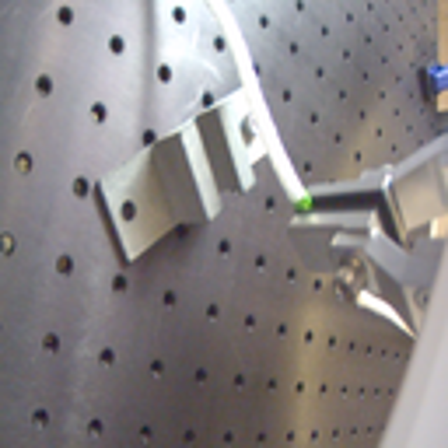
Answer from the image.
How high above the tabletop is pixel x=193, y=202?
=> It's 23 millimeters up.
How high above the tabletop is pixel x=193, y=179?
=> Its height is 28 millimeters.
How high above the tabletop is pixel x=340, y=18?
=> It's 0 millimeters up.
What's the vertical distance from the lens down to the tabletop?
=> The camera is at 151 millimeters.
